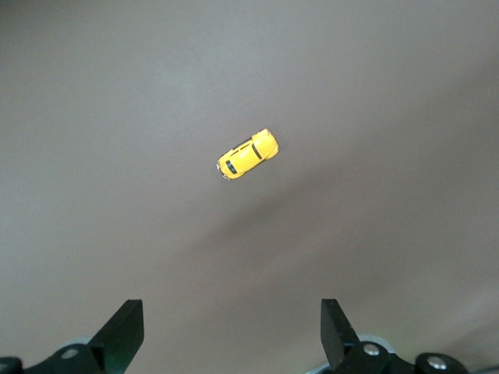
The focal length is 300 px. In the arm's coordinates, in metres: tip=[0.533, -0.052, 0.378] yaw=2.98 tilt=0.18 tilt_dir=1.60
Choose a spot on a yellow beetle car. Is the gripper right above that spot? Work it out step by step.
Yellow beetle car: at (259, 148)
Going straight down, the gripper lands at: (237, 172)
Gap right in the image ≈ 0.036 m
Gap up in the image ≈ 0.038 m
Image right, in the arm's axes = (cos(yaw), sin(yaw)) = (cos(2.98), sin(2.98)) = (-0.987, 0.161)
Image up, in the arm's axes = (-sin(yaw), cos(yaw)) = (-0.161, -0.987)
Move = gap right × image right + gap up × image up = 0.036 × (-0.987, 0.161) + 0.038 × (-0.161, -0.987) = (-0.042, -0.032) m
Goal = tip + move = (0.533, -0.052) + (-0.042, -0.032) = (0.491, -0.084) m
Distance to move = √((-0.042)² + (-0.032)²) = 0.053 m
Lined up (within 0.02 m)? 0.053 ≥ 0.02, so no
